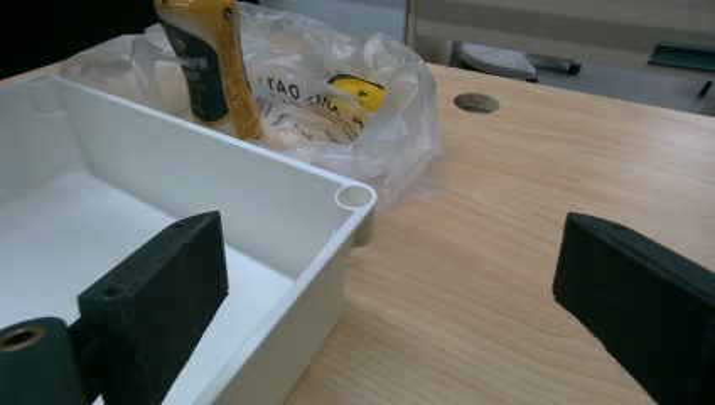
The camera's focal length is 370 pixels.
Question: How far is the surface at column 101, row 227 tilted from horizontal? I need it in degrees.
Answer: 1

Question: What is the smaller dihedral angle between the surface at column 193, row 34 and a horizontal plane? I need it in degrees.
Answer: 82

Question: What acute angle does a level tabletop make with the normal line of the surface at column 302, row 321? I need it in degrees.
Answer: 5

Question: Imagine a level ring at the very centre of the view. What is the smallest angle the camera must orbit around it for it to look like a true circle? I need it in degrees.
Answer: 48

